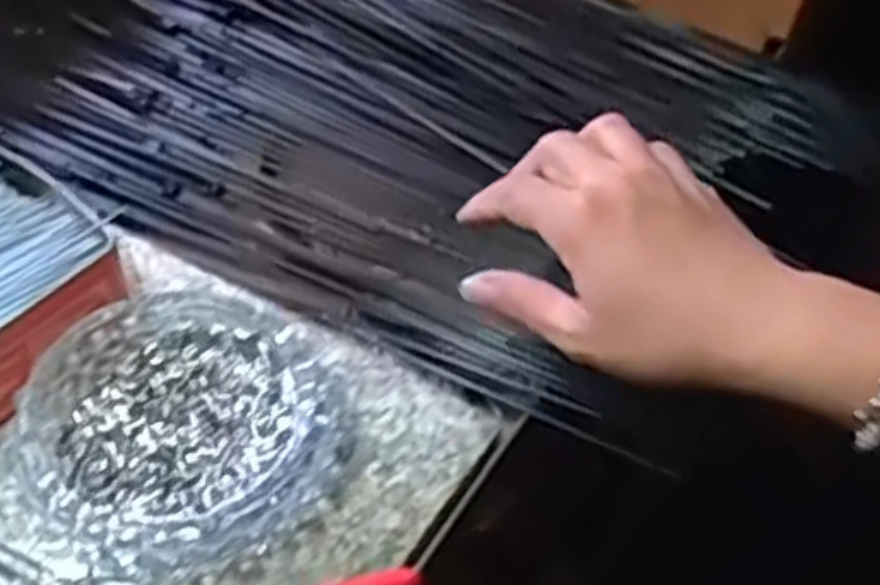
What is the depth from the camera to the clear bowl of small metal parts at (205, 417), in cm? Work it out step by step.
Opposite edges: (14, 435), (354, 435)
True span parallel to the image plane ≈ 13.8 cm
Apparent span = 354 − 14 = 340 px
Focal length ≈ 1070 px
Depth = focal length × true span / apparent span = 1070 × 13.8 / 340 = 43.4 cm
